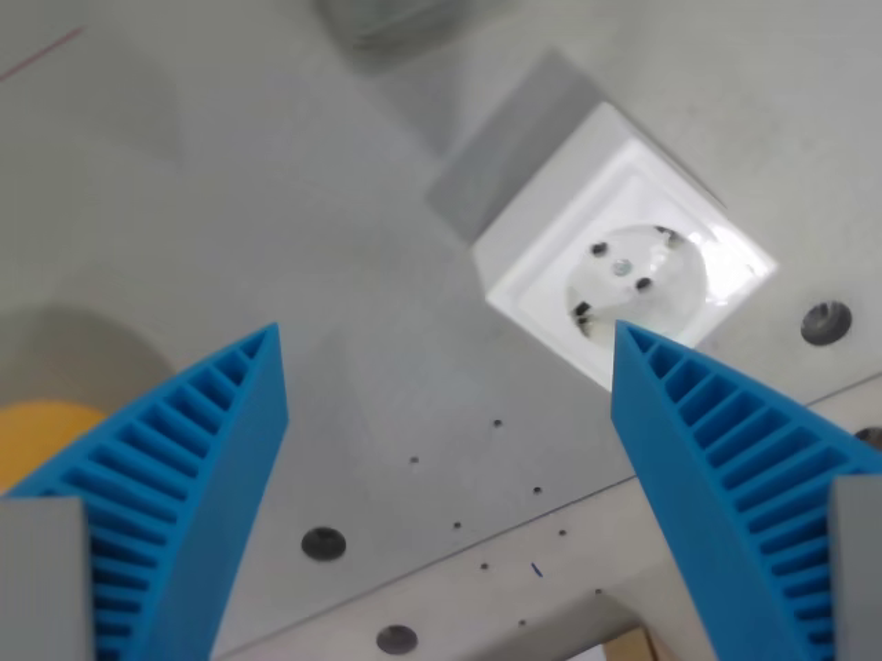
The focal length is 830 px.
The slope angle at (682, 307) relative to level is 67 deg.
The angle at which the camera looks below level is 64 deg.
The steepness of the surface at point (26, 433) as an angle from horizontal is 89 deg.
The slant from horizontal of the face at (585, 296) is 5 deg.
